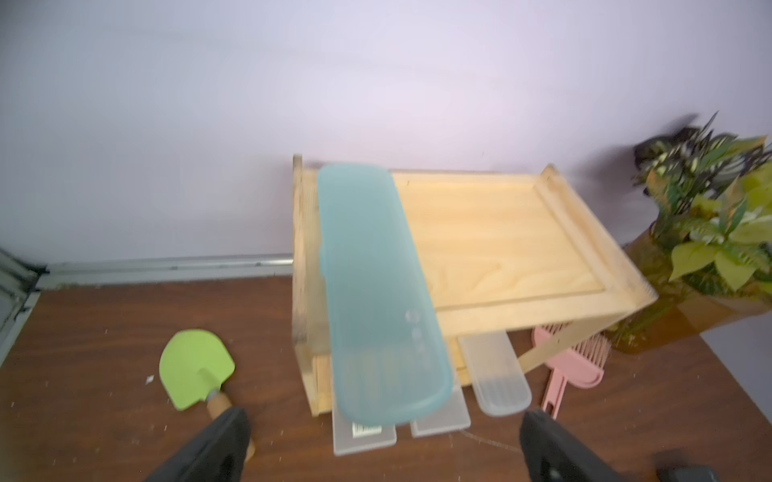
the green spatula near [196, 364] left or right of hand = left
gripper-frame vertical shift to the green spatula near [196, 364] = down 7.3 inches
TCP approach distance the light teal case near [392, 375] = 1.9 inches
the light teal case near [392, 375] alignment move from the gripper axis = right 0.1 inches, down 1.6 inches
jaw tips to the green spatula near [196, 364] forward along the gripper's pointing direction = 7.5 inches
